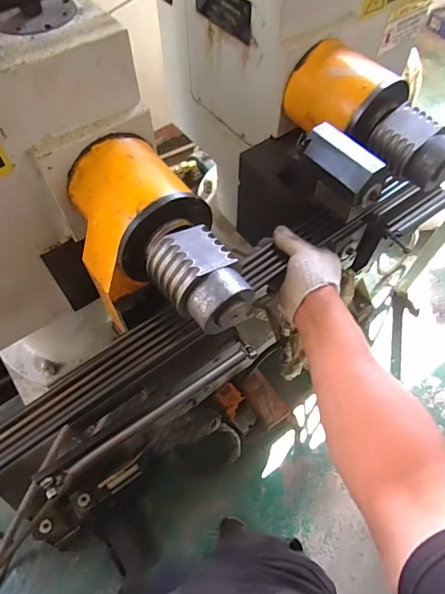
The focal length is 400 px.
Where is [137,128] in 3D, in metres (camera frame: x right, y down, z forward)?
(-0.106, -0.210, 0.503)

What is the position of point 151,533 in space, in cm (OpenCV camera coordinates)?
(-23.7, 78.9, 131.5)

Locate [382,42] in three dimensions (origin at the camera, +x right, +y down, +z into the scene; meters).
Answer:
(0.285, -0.452, 0.722)

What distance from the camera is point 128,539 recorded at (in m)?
1.267

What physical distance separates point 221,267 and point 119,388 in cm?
20.3

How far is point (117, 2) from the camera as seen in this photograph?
1.340 metres

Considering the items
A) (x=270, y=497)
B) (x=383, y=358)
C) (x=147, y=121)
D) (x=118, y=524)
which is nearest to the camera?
(x=147, y=121)

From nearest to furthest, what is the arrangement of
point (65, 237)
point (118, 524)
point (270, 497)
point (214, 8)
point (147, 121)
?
1. point (147, 121)
2. point (65, 237)
3. point (214, 8)
4. point (118, 524)
5. point (270, 497)

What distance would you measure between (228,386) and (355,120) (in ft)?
3.648

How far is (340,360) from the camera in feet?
1.490

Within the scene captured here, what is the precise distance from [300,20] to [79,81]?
0.324 metres

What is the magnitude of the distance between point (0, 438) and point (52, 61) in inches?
16.08

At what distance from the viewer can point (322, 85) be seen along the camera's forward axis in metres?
0.573

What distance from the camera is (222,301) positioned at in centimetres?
40.2

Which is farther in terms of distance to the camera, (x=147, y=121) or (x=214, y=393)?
(x=214, y=393)

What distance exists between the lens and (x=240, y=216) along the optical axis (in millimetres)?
798

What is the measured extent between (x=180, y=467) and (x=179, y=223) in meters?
1.179

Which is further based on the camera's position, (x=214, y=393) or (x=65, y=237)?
(x=214, y=393)

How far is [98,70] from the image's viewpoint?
445 millimetres

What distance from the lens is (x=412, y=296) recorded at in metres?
1.849

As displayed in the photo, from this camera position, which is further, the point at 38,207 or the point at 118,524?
the point at 118,524

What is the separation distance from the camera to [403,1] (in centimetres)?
67.6
